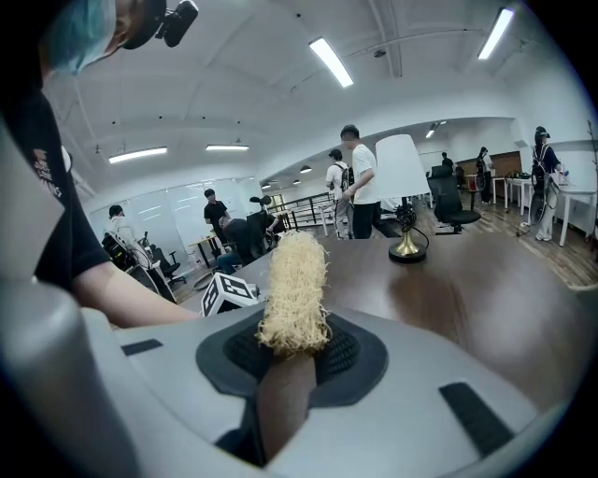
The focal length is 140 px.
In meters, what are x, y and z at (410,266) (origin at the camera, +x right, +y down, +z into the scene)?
(0.347, 0.099, 0.365)

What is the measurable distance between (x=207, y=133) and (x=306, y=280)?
16.231ft

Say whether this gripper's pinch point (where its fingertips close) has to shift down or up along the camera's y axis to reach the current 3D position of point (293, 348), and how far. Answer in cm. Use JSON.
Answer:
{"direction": "down", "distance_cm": 2.0}

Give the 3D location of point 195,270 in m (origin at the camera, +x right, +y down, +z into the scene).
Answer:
(-2.882, 0.996, 3.351)

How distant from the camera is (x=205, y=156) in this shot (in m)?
3.634

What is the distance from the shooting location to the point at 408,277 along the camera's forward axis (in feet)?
1.060

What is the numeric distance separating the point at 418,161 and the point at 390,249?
305 millimetres

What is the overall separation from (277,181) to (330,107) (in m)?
3.209

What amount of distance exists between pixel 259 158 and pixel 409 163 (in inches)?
220.89

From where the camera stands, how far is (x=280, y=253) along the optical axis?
104mm

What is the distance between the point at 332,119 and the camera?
118.33 inches

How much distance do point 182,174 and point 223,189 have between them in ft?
4.508

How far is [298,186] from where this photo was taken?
5.305 m

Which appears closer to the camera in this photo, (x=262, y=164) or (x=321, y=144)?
(x=321, y=144)

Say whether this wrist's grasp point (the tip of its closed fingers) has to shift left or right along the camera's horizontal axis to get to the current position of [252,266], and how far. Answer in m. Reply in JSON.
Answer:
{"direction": "left", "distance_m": 0.237}

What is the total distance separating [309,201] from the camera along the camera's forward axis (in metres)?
4.584

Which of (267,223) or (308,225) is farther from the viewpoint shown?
(308,225)

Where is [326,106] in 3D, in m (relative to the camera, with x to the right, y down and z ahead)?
(0.725, -3.369, 2.905)

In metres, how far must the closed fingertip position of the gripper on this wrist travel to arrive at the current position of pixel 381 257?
0.481

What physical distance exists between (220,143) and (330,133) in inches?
137.87

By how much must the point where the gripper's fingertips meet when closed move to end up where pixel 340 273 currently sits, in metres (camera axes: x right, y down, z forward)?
(0.148, 0.077, 0.351)

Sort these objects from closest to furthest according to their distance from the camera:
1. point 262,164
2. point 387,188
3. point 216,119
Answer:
point 387,188 → point 216,119 → point 262,164

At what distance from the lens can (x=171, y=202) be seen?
298.9cm

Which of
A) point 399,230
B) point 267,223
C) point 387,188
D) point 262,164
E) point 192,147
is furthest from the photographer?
point 262,164

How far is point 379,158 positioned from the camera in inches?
14.61

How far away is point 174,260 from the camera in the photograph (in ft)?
9.159

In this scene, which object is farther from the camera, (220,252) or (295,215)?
(295,215)
